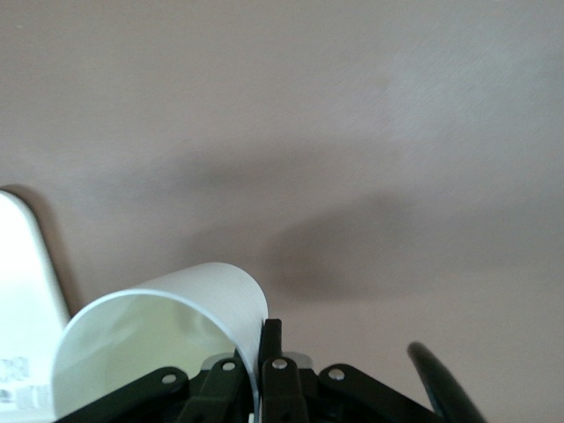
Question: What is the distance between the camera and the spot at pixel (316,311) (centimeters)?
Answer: 25.6 centimetres

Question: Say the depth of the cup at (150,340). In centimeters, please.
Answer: 17.6 centimetres

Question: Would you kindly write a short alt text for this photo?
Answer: A robot gripper's black jaws beside white items on a plain, softly shadowed surface.

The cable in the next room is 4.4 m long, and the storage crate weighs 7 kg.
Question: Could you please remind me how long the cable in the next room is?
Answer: The cable in the next room is 4.4 m long.

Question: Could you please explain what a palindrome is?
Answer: A palindrome is a word or phrase that reads the same forwards and backwards, such as "level".

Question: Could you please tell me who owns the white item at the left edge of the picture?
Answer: The photo can't show that.

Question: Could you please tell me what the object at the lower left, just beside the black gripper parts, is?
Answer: It looks like a white, hollow cup tipped on its side.

